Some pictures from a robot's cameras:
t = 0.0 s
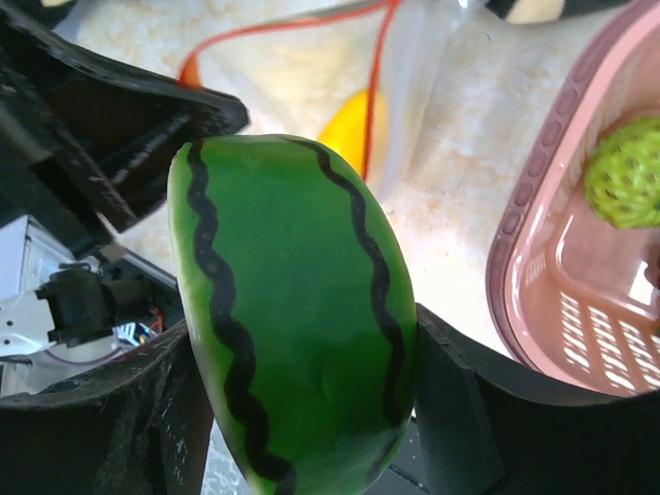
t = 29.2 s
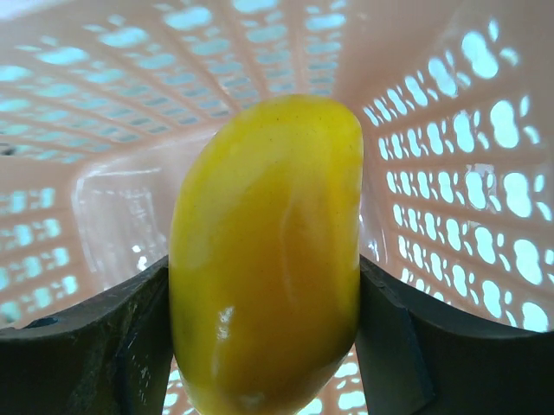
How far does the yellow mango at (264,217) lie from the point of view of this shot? about 9.3 cm
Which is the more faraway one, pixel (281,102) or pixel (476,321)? pixel (281,102)
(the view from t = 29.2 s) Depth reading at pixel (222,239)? about 9.4 cm
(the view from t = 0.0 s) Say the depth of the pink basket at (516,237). about 19.6 cm
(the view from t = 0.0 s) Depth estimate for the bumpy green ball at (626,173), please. about 25.1 cm
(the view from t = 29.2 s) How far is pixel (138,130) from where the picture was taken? about 21.7 cm
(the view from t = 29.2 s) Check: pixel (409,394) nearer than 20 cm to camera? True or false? true
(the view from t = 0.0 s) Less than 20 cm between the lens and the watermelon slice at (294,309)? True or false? true
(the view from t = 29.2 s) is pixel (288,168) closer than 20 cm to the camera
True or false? true
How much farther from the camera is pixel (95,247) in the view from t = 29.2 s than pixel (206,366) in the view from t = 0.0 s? 17.7 cm
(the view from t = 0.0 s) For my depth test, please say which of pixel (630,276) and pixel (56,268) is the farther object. pixel (56,268)
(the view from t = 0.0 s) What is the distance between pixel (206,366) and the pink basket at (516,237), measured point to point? about 16.0 cm
